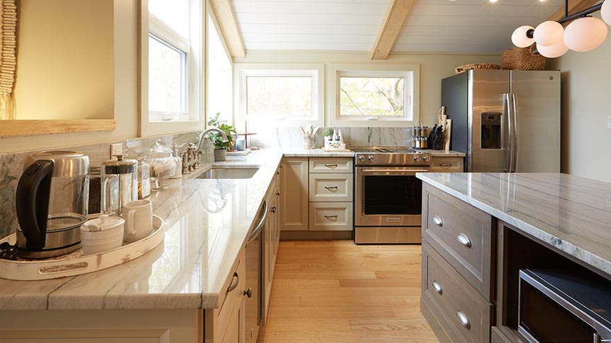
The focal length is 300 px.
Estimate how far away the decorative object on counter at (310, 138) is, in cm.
356.2
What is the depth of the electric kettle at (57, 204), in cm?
72.1
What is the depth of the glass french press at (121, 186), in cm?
109.3
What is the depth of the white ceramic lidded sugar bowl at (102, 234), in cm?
75.3
